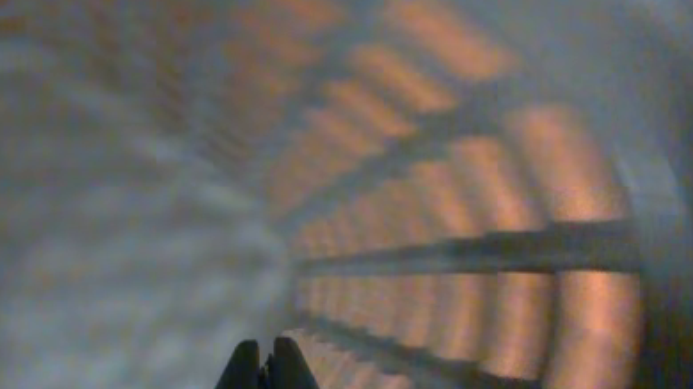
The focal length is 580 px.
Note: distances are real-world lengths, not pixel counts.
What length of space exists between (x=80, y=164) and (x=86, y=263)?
0.051m

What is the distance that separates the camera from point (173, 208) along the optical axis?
0.294 meters

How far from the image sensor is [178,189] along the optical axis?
0.968 ft

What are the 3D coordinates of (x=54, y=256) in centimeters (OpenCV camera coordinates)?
(-14.8, 3.2, 27.7)

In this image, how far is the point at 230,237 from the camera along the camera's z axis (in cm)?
30.0

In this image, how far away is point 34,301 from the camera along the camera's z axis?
273mm

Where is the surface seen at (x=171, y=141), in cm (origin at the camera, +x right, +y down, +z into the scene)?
(-9.3, -2.8, 29.8)

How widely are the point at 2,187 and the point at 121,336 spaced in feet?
0.318

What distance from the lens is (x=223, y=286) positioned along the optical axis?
11.69 inches

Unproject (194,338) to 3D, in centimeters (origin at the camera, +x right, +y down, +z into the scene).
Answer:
(-7.8, 7.3, 29.0)

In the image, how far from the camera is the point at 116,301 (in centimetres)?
28.3

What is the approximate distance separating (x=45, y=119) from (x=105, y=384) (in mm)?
138

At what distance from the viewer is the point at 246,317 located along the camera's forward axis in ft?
0.980

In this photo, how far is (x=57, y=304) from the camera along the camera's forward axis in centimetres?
27.5

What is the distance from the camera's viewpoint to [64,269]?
0.911 ft

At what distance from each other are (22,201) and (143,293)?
7.7cm

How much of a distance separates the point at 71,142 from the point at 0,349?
0.354 feet

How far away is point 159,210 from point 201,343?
0.235ft
